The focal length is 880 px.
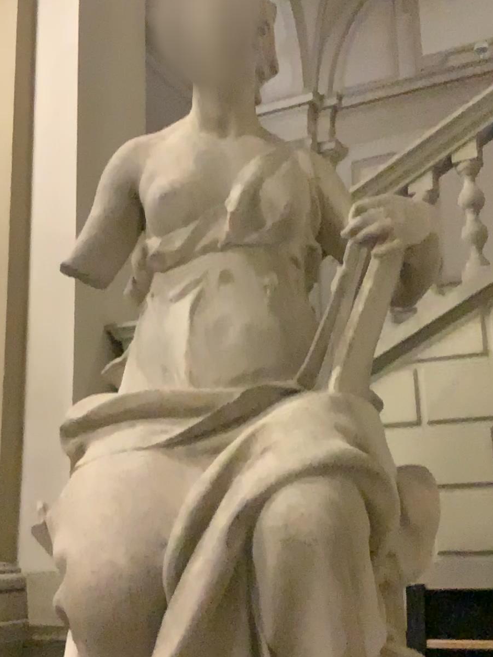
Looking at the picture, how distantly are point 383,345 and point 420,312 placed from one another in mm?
236

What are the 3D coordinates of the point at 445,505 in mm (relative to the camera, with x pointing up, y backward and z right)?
(-815, -4015, 914)

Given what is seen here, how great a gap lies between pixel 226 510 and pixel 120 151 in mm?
1476

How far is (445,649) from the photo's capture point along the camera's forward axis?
3.33 metres

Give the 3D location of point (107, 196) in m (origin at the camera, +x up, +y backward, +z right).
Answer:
(0.45, -2.99, -0.47)

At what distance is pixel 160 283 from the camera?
9.21 feet

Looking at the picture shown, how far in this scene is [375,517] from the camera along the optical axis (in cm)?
216

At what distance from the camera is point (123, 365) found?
9.07ft

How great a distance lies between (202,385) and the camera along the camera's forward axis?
2.59 metres

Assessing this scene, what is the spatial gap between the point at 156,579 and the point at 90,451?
0.53 meters

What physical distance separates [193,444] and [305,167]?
3.52ft

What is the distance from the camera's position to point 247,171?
9.50 feet

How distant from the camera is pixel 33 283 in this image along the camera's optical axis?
4847 mm

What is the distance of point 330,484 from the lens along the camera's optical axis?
6.72 ft

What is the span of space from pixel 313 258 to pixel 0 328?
8.15 feet

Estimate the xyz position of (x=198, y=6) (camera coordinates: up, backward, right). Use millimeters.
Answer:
(1092, -2999, -164)

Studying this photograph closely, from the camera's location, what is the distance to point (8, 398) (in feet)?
15.5
